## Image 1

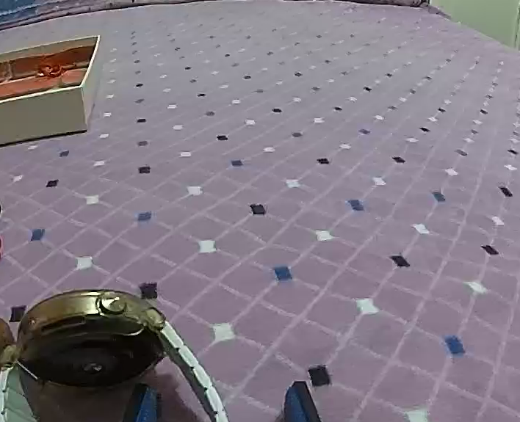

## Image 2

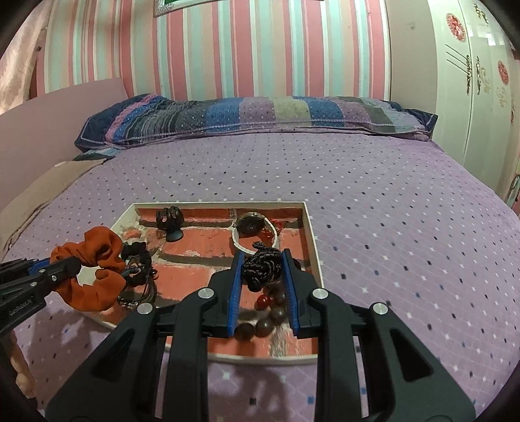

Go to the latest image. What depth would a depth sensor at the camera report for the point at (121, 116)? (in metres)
around 0.981m
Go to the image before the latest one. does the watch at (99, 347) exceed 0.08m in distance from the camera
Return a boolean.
true
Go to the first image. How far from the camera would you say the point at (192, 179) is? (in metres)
around 0.248m
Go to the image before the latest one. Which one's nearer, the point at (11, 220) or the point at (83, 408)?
the point at (83, 408)
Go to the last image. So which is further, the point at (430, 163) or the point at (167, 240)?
the point at (430, 163)
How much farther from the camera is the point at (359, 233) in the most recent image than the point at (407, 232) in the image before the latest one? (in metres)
0.091m
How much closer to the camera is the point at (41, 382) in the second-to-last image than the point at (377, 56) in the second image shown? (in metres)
0.932m
